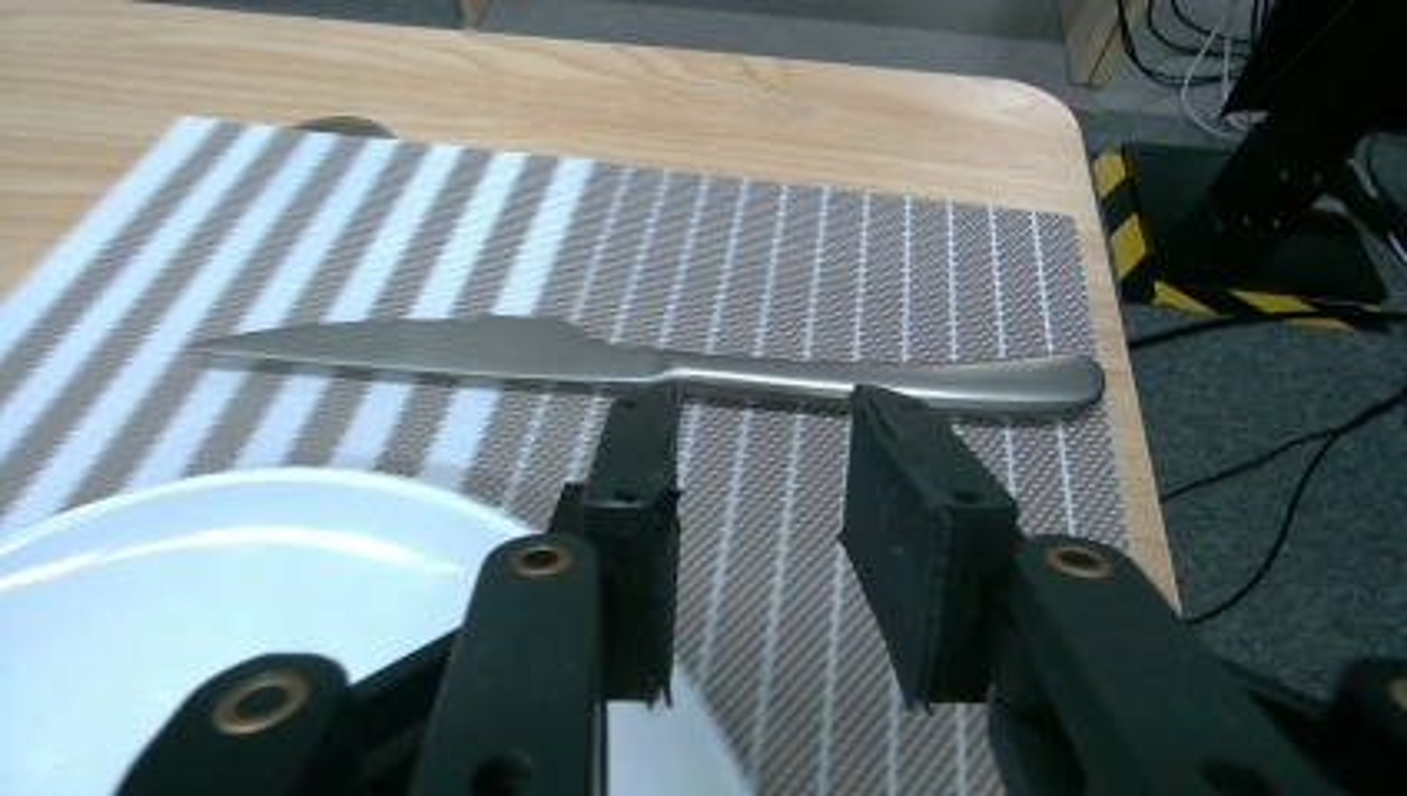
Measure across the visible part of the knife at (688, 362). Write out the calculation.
Real span ≈ 22.5 cm
Edge pixels: (234, 335), (1102, 388)
Span in pixels = √((1102 - 234)² + (388 - 335)²) = 870 px
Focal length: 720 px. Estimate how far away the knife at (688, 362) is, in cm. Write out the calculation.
Depth = focal length · real span / span in pixels = 720 · 22.5 / 870 = 18.6 cm
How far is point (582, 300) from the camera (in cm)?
20.2
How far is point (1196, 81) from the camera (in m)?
1.254
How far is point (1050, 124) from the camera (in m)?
0.246
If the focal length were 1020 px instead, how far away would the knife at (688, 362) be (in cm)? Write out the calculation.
Depth = focal length · real span / span in pixels = 1020 · 22.5 / 870 = 26.4 cm
